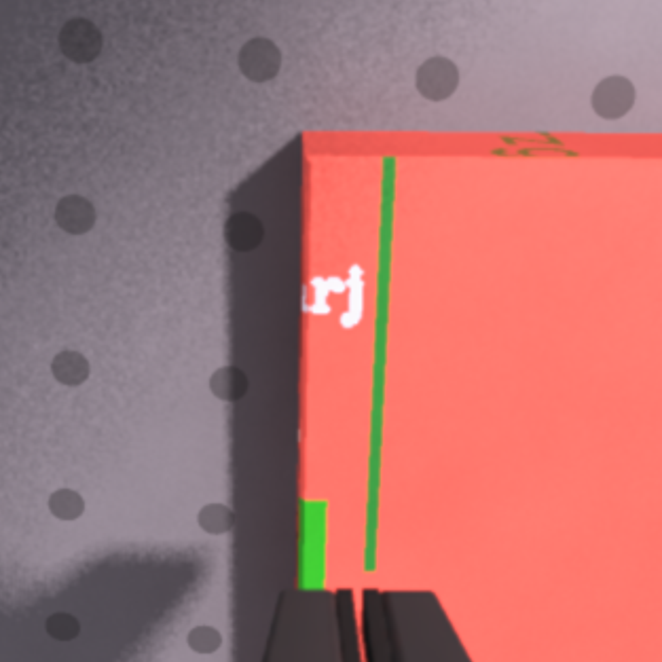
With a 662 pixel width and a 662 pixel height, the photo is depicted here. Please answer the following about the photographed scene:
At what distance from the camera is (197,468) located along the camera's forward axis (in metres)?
0.163

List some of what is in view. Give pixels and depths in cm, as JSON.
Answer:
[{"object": "box", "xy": [605, 472], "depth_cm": 14.3}]

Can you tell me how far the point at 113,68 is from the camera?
0.450 ft

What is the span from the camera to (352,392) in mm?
136

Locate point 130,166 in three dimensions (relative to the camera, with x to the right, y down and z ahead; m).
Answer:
(-0.031, -0.025, 0.143)

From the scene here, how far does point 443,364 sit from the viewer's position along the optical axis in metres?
0.135

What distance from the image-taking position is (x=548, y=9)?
137 mm

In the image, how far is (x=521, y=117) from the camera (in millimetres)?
143

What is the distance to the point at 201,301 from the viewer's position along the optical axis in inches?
5.95

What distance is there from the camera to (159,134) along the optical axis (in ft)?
0.463
